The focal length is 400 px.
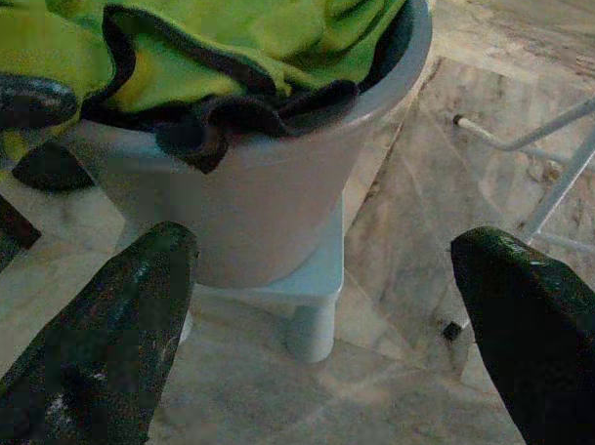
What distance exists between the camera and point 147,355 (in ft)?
0.238

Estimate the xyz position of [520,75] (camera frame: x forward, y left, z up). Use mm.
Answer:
(1159, -657, 434)

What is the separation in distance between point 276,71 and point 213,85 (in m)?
0.036

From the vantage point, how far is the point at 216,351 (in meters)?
0.707

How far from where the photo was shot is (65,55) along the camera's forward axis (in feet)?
0.635

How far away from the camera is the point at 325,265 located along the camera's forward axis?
503mm

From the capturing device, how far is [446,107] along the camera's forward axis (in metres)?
1.063

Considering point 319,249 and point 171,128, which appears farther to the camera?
point 319,249

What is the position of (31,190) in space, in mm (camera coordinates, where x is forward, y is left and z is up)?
(850, 576, 69)

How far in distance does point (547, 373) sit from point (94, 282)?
81 mm

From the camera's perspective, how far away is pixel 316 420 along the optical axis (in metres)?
0.667

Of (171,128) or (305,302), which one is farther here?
(305,302)

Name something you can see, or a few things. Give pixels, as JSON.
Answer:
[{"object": "basket", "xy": [276, 216]}]

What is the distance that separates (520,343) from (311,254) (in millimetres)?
427

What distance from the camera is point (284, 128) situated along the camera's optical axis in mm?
179

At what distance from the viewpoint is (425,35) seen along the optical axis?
0.250m

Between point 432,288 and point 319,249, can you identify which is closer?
point 319,249

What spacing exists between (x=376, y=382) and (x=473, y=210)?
1.482 ft
